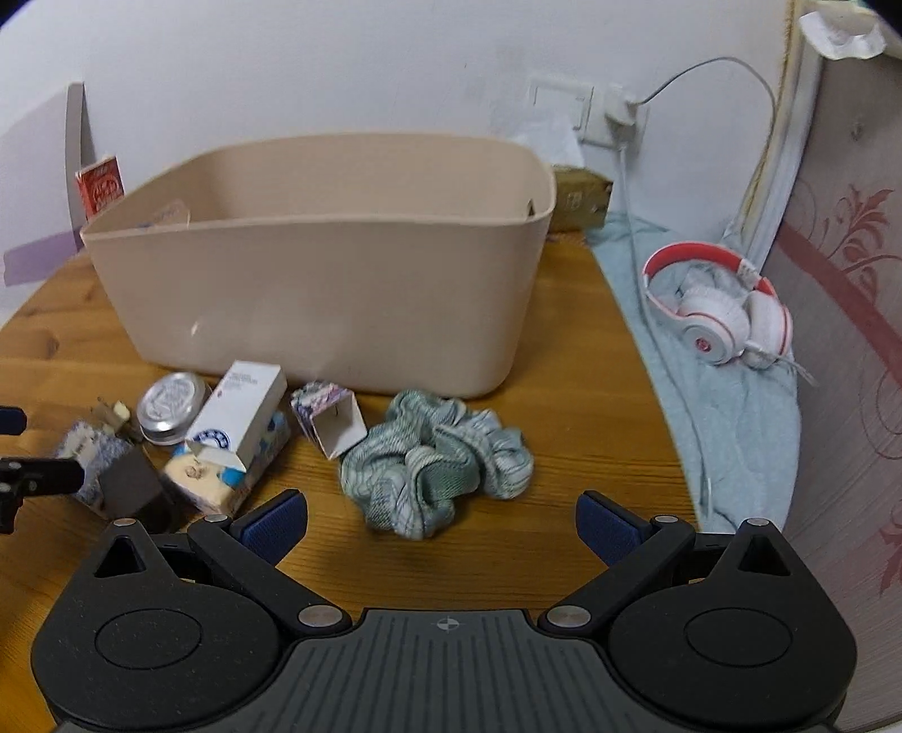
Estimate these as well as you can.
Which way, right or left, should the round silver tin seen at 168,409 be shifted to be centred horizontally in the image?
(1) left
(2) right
2
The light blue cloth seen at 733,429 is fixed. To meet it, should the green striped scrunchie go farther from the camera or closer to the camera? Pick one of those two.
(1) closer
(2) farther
2
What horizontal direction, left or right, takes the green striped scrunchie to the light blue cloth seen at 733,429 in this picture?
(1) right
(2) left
1
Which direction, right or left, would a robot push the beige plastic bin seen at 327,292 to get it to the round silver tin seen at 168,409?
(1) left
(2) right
1
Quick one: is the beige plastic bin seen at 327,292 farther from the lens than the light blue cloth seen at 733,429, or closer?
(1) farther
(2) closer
2
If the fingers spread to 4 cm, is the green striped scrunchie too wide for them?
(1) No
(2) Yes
2
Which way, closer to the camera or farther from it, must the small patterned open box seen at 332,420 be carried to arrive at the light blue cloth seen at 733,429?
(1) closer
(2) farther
2
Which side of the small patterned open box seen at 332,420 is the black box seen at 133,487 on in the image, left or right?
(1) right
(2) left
2
